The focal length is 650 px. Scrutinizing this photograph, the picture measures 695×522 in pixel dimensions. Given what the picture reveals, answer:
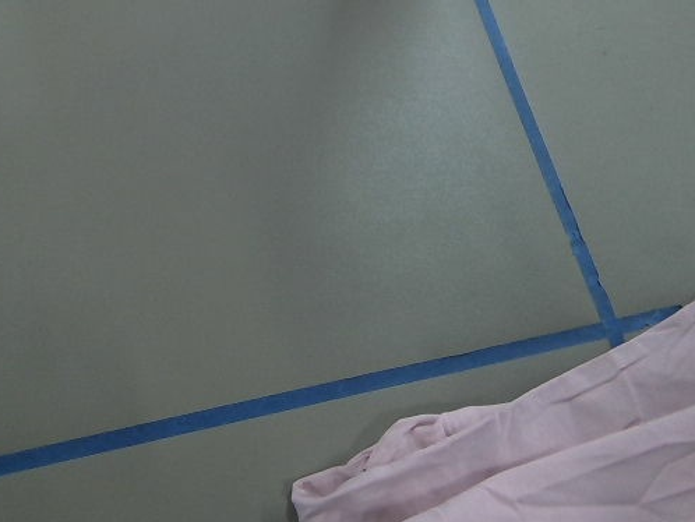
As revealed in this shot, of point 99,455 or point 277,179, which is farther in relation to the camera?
point 277,179

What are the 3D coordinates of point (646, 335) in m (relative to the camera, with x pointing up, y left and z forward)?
(-0.046, -0.182, 0.404)

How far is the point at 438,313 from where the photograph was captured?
396mm

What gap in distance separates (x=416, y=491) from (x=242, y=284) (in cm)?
15.6

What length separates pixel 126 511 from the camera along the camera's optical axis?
1.117ft

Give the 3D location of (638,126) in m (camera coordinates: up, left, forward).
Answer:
(0.092, -0.199, 0.458)

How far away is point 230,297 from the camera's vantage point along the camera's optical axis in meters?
0.386

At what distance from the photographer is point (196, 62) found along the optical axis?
442 millimetres

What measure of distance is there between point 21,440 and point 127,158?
182mm

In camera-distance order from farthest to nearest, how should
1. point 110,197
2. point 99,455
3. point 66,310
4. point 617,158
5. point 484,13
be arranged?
1. point 484,13
2. point 617,158
3. point 110,197
4. point 66,310
5. point 99,455

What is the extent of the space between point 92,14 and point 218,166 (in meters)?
0.148

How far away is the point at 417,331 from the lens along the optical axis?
39.0 centimetres

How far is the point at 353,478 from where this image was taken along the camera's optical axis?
355 millimetres

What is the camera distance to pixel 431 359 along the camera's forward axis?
1.262 feet

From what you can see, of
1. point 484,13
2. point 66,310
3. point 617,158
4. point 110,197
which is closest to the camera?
point 66,310

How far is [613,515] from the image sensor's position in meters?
0.363

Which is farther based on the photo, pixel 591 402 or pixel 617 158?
pixel 617 158

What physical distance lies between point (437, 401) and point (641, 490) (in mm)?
124

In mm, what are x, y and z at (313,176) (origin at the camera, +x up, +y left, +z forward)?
(54, 22, 421)

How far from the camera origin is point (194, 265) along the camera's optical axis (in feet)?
1.285

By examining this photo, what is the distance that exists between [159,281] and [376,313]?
132mm

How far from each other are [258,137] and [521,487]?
267mm

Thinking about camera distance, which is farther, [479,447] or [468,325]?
[468,325]
